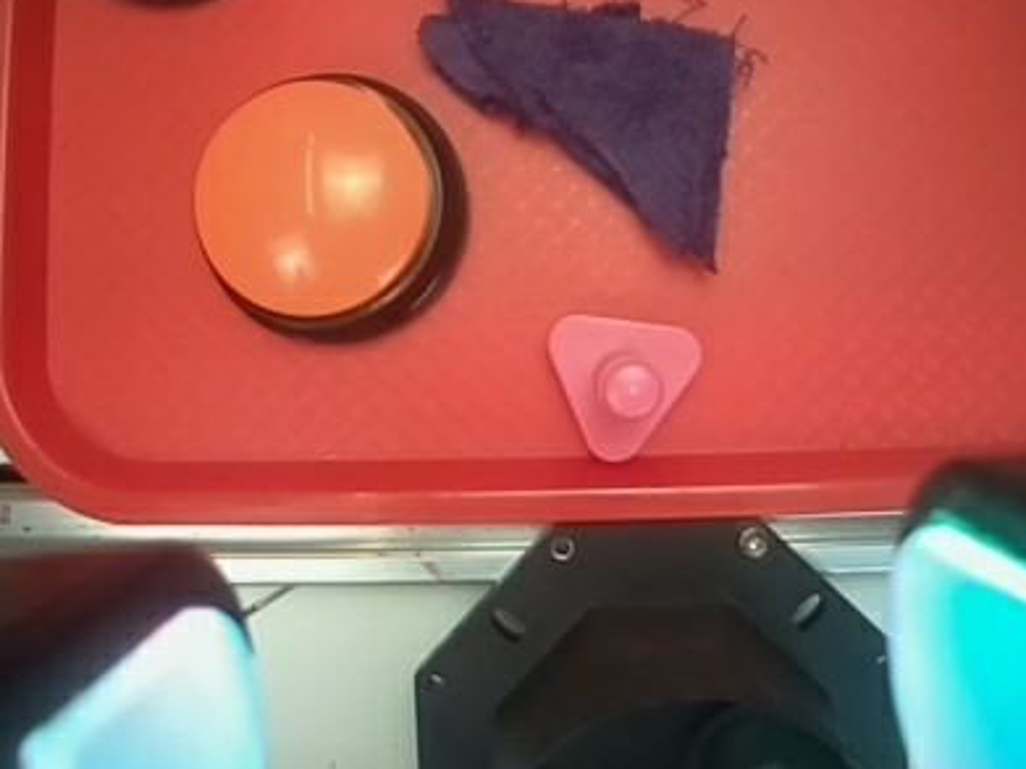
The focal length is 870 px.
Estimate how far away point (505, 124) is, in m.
0.287
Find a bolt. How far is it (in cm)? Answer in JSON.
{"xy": [623, 384], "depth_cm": 27.0}
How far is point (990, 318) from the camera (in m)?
0.286
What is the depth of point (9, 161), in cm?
26.8
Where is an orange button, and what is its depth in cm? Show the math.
Location: (321, 198)
Edges: (253, 100), (405, 314)
Apparent size = √((405 - 253)² + (314 - 100)²) = 262 px
Physical size ≈ 7.8 cm
Distance from the camera = focal length × physical size / apparent size = 870 × 7.8 / 262 = 25.9 cm
